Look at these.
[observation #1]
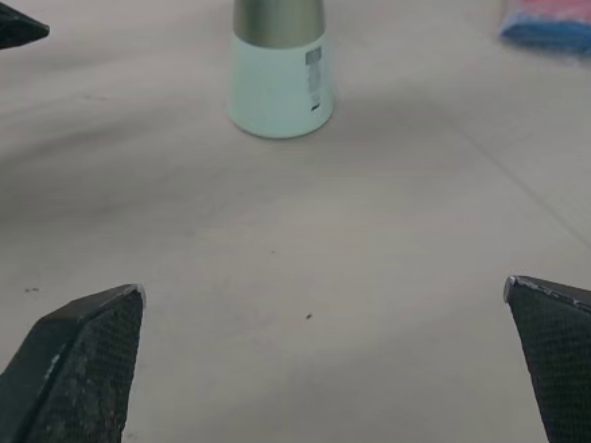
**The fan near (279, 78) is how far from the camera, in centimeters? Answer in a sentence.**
The camera sees the fan near (279, 78) at a depth of 35.2 cm.

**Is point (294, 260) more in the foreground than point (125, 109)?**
yes

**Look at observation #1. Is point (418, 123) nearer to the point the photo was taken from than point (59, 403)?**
no

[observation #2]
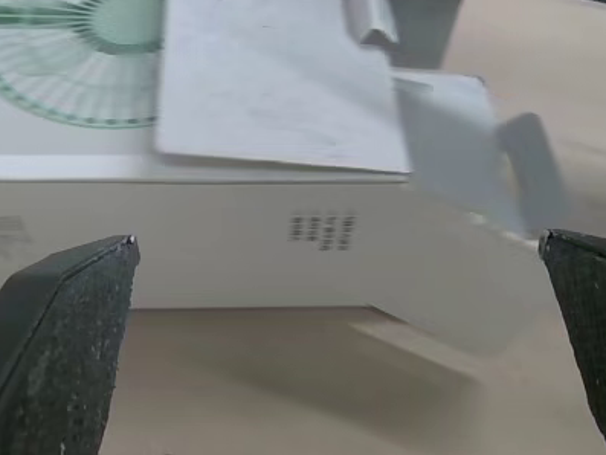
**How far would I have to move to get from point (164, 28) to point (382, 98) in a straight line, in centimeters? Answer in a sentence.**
In the real scene, point (164, 28) and point (382, 98) are separated by 8.8 cm, point to point.

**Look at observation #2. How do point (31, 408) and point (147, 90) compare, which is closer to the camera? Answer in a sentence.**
Of point (31, 408) and point (147, 90), the one in front from the camera's view is point (31, 408).

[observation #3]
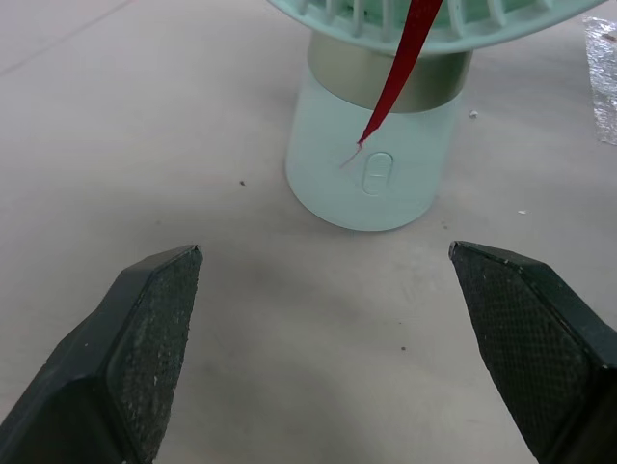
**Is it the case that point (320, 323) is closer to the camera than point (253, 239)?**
yes

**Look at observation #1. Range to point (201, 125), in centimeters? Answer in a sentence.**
The distance from the camera to point (201, 125) comes out to 39.1 cm.

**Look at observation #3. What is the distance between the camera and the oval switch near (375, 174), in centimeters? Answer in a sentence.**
The oval switch near (375, 174) lies at roughly 15.7 cm from the camera.

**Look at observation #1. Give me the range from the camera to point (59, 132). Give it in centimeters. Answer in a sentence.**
The camera sees point (59, 132) at a depth of 38.5 cm.

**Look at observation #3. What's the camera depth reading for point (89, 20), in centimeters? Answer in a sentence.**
The camera sees point (89, 20) at a depth of 27.8 cm.

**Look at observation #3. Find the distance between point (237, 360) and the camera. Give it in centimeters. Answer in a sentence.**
From the lens, point (237, 360) is about 13.1 cm away.

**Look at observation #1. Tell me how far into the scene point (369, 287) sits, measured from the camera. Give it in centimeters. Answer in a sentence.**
Along the camera's viewing axis, point (369, 287) is 29.2 cm out.

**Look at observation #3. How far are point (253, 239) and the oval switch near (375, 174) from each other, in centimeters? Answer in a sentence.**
Measured point to point, point (253, 239) and the oval switch near (375, 174) are 6.0 cm apart.

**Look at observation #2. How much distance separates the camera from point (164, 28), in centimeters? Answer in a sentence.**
Point (164, 28) has a depth from the camera of 22.5 cm.

